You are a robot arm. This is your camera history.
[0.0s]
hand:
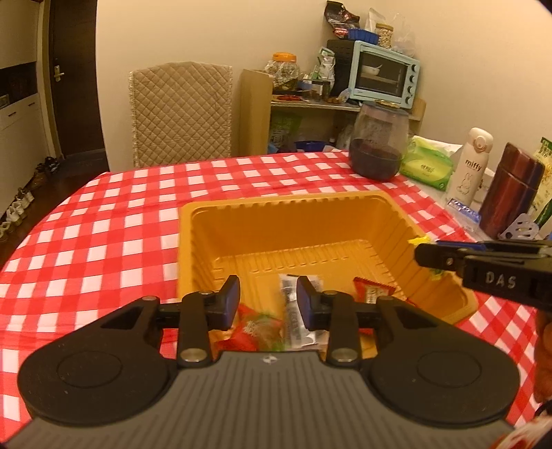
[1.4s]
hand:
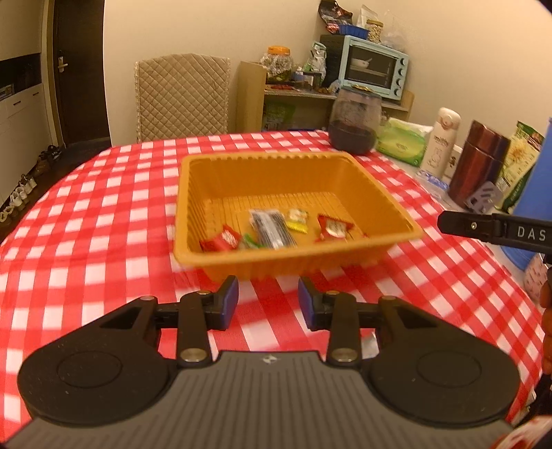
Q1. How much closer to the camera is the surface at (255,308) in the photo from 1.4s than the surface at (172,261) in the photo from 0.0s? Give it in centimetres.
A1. 4.8cm.

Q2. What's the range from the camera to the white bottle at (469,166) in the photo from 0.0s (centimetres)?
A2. 41.6cm.

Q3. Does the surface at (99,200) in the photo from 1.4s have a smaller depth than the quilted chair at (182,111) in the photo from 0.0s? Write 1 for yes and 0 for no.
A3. 1

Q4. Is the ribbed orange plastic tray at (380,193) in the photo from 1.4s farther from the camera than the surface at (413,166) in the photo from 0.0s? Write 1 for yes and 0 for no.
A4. 0

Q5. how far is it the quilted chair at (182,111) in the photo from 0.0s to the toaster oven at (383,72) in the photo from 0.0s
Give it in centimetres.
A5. 98.8cm.

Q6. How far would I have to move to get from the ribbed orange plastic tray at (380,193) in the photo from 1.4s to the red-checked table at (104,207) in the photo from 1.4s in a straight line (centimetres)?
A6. 41.3cm.

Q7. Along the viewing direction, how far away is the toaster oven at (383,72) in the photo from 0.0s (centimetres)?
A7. 106.0cm.

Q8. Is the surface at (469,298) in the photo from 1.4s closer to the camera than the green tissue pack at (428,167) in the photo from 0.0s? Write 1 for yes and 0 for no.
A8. 1

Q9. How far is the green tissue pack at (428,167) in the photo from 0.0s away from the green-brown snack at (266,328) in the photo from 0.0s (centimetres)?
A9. 55.5cm.

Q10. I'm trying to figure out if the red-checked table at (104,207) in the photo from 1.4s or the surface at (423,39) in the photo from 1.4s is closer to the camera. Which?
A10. The red-checked table at (104,207) in the photo from 1.4s.

